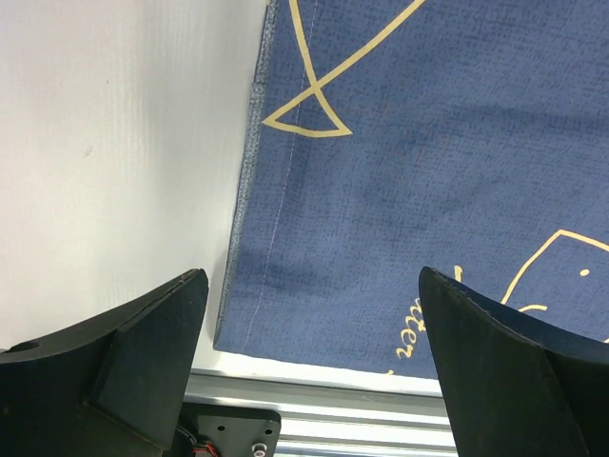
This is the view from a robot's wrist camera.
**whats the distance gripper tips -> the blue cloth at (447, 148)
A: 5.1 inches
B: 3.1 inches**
A

